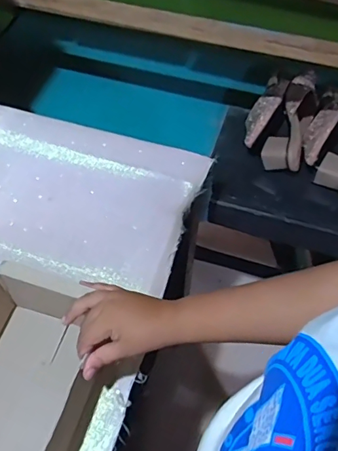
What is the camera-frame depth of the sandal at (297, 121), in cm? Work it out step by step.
Edge pixels: (307, 70), (277, 170)
Physical size across the view ~ 19.6 cm
Size in the image = sqrt((307 - 277)**2 + (170 - 70)**2) = 104 px
Focal length ~ 470 px
Distance = focal length * physical size / size in the image = 470 * 19.6 / 104 = 88.6 cm
